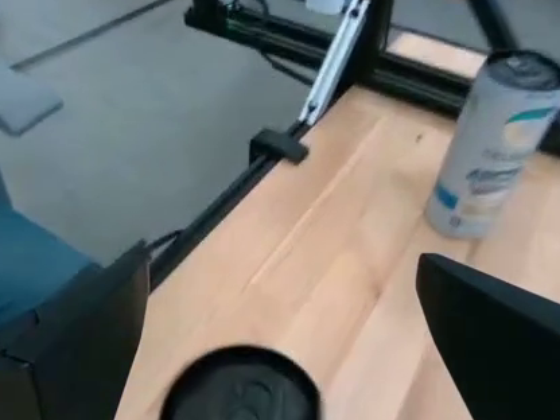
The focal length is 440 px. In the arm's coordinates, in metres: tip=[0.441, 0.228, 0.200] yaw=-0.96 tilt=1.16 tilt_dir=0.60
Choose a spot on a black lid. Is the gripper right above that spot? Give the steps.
Black lid: pixel (242, 393)
Going straight down, the gripper lands at: (273, 365)
Offset right in the image ≈ -0.011 m
Offset up in the image ≈ -0.008 m
Image right, in the arm's axes = (cos(yaw), sin(yaw)) = (cos(-0.96), sin(-0.96)) = (0.574, -0.819)
Image up, in the arm's axes = (-sin(yaw), cos(yaw)) = (0.819, 0.574)
Move = offset right × image right + offset up × image up = -0.011 × (0.574, -0.819) + (-0.008) × (0.819, 0.574) = (-0.013, 0.004) m
Target = tip + move = (0.441, 0.228) + (-0.013, 0.004) = (0.428, 0.232) m
Distance to move = √((-0.013)² + 0.004²) = 0.014 m
Lined up (within 0.02 m)? 0.014 < 0.02, so yes
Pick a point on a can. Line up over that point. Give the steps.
Can: pixel (514, 98)
Going straight down, the gripper lands at: (273, 365)
Offset right in the image ≈ 0.166 m
Offset up in the image ≈ 0.183 m
Image right, in the arm's axes = (cos(yaw), sin(yaw)) = (cos(-0.96), sin(-0.96)) = (0.574, -0.819)
Image up, in the arm's axes = (-sin(yaw), cos(yaw)) = (0.819, 0.574)
Move = offset right × image right + offset up × image up = 0.166 × (0.574, -0.819) + 0.183 × (0.819, 0.574) = (0.245, -0.031) m
Target = tip + move = (0.441, 0.228) + (0.245, -0.031) = (0.686, 0.197) m
Distance to move = √(0.245² + (-0.031)²) = 0.247 m
Lined up already (within 0.02 m)? 0.247 ≥ 0.02, so no
